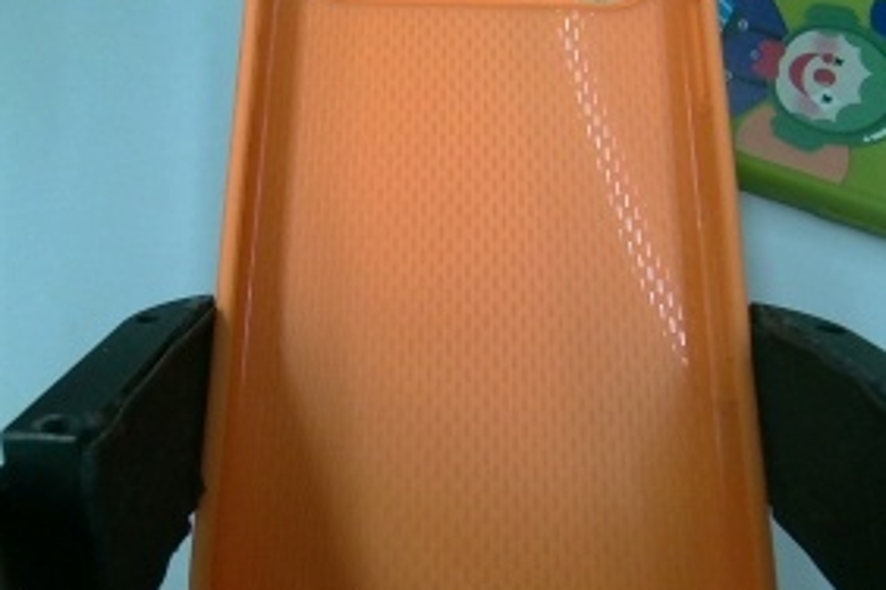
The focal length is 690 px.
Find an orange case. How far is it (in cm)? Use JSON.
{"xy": [485, 488], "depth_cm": 8.6}
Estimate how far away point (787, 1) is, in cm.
19.7
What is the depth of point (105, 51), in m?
0.22
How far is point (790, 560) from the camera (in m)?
0.17
